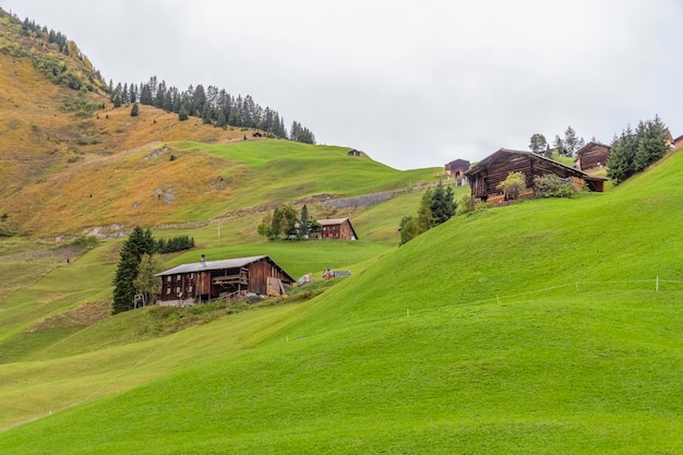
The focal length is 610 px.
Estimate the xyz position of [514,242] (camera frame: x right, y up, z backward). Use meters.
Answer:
(11.73, -1.04, -41.69)

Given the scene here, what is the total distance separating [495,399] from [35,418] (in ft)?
98.6

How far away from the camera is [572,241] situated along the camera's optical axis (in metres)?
38.9

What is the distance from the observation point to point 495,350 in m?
24.3

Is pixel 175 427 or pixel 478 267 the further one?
pixel 478 267

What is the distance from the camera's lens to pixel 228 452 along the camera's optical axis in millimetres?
20500

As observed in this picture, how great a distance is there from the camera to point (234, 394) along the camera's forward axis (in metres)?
27.7

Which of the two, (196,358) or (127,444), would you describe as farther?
(196,358)

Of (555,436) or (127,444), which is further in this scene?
(127,444)

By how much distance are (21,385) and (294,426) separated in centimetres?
3681

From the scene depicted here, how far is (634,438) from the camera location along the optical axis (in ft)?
54.5

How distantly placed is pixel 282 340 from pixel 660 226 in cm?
2461

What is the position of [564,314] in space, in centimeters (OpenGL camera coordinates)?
(960, -376, -2645)

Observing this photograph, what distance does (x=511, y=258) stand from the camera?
39625 mm

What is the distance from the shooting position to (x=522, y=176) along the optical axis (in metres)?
63.4

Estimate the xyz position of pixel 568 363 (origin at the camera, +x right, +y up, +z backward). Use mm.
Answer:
(8175, -4901, -22094)

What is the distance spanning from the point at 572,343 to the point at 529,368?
2.54 meters

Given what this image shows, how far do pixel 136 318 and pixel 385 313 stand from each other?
4453 cm

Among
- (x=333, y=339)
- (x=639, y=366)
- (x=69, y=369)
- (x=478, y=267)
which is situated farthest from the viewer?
(x=69, y=369)

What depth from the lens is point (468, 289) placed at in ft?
121

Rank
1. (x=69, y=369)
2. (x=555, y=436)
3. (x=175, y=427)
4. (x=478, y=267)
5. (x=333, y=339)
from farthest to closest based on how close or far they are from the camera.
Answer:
(x=69, y=369), (x=478, y=267), (x=333, y=339), (x=175, y=427), (x=555, y=436)

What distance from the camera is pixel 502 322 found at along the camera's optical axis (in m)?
26.8

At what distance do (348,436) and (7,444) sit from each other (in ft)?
60.4
